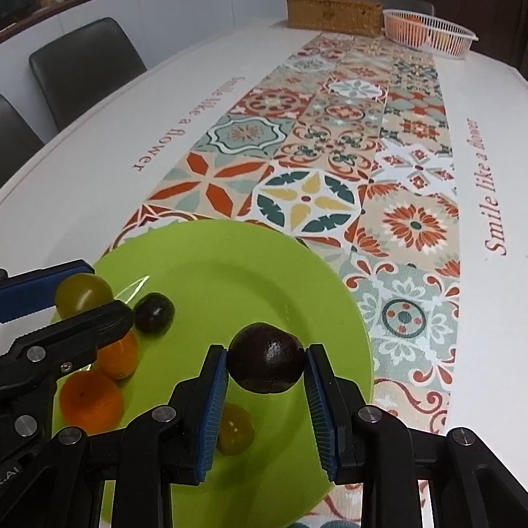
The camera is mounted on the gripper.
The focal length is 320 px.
(1) If the two objects were slid sideways until they lined up along the camera's line of sight, which would block the other from view, the patterned runner near 340,144 or the dark avocado near 267,365?
Solution: the dark avocado
(2) If this photo were printed and then turned round through a half circle, which side would the small dark fruit near 154,314 be on, right or left?
Solution: right
(3) Tap the small dark fruit near 154,314 on its side nearest the dark avocado near 267,365. Does it scoot left or right as the camera sees it?
Solution: left
(4) If you scatter-plot the objects' pixel coordinates on matplotlib's default y-up axes without inverting them, which of the dark avocado near 267,365 or the patterned runner near 340,144 is plotted lower?
Solution: the patterned runner
(5) Stretching a string straight from the camera to each, which of the dark avocado near 267,365 or the small dark fruit near 154,314 needs more string?
Solution: the small dark fruit
